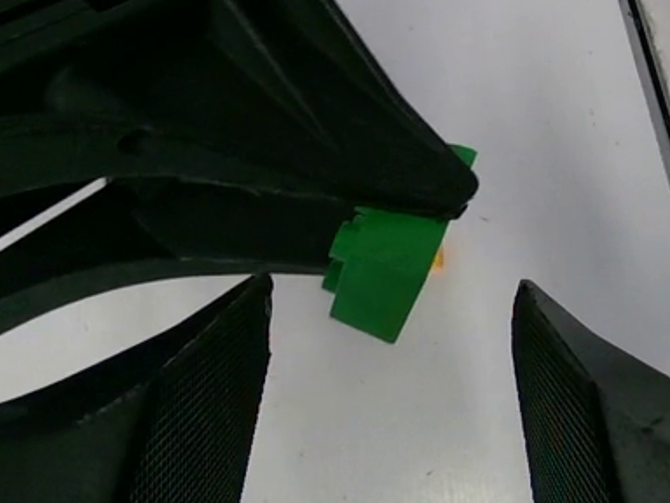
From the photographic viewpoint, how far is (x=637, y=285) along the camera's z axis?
369 mm

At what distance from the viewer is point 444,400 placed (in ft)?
1.284

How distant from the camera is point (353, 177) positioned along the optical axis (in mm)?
159

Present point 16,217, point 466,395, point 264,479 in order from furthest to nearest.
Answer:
point 264,479 > point 466,395 > point 16,217

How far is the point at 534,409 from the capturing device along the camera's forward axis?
0.121 meters

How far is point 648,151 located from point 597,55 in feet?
0.236

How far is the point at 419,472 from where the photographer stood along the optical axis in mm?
387

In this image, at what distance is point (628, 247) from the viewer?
1.231 feet

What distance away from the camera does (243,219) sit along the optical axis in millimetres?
194

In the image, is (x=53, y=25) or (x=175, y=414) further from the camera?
(x=53, y=25)

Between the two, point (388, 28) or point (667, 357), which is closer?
point (667, 357)

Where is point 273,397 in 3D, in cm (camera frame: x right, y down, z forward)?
(-3.6, 8.8, 42.7)

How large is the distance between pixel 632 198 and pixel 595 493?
13.36 inches

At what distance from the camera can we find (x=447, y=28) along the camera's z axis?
1.472 feet

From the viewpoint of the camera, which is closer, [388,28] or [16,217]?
[16,217]

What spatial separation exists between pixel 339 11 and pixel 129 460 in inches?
4.78

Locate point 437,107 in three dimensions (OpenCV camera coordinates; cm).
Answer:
(6.7, -9.4, 43.7)

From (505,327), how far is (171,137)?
0.943 feet

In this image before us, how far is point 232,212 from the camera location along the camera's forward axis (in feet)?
0.640

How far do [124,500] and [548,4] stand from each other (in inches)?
16.82

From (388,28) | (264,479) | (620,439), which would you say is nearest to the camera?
(620,439)

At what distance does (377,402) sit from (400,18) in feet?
0.842

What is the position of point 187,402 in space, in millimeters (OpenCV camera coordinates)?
(-21, 22, 103)
